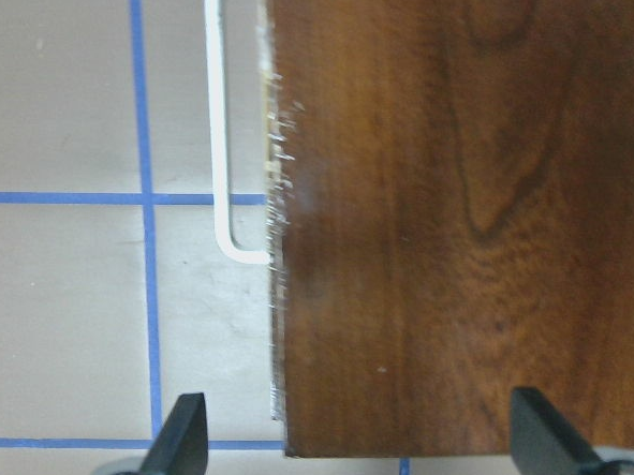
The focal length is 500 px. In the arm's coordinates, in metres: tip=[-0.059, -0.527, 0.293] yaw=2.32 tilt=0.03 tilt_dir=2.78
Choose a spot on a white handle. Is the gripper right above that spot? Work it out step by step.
White handle: at (221, 207)
Going straight down, the gripper lands at: (337, 319)
Error right in the image ≈ -0.092 m
Error up in the image ≈ 0.045 m
Image right, in the arm's axes = (cos(yaw), sin(yaw)) = (cos(2.32), sin(2.32)) = (-0.681, 0.732)
Image up, in the arm's axes = (-sin(yaw), cos(yaw)) = (-0.732, -0.681)
Move = error right · image right + error up · image up = -0.092 · (-0.681, 0.732) + 0.045 · (-0.732, -0.681) = (0.030, -0.098) m
Goal = tip + move = (-0.059, -0.527) + (0.030, -0.098) = (-0.029, -0.625) m
Distance to move = √(0.030² + (-0.098)²) = 0.102 m
Lined up (within 0.02 m)? 0.102 ≥ 0.02, so no
